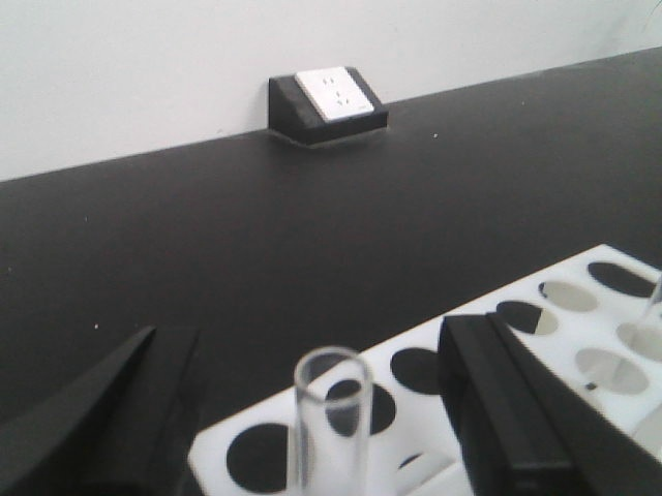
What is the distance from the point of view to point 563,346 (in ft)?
0.626

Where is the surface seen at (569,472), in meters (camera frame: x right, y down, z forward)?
(0.034, 0.034, 0.070)

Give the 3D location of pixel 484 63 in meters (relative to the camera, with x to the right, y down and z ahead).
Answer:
(0.309, -0.309, 0.964)

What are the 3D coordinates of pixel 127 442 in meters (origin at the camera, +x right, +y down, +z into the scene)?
(-0.029, 0.033, 0.079)

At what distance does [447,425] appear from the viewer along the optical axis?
0.159 m

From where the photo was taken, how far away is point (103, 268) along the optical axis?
15.50 inches

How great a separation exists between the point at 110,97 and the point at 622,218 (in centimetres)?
53.7

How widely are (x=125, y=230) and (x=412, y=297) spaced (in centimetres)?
25.1

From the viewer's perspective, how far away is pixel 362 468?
11.6cm

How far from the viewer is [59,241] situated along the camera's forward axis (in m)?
0.425

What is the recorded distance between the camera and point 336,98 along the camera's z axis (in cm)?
68.0

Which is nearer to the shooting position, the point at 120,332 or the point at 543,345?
the point at 543,345

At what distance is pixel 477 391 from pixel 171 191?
1.531 feet

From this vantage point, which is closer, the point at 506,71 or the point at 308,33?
the point at 308,33

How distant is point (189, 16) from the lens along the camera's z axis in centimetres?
57.5

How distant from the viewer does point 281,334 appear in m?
0.334

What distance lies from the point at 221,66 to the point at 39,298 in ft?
1.221

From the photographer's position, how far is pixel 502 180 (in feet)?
1.842

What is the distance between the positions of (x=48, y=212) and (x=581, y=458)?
49.1 cm

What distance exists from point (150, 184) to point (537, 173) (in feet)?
1.398

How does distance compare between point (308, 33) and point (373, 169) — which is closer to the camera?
point (373, 169)

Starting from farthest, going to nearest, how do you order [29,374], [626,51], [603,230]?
[626,51], [603,230], [29,374]

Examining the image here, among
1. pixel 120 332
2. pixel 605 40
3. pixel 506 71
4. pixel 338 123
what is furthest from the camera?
pixel 605 40
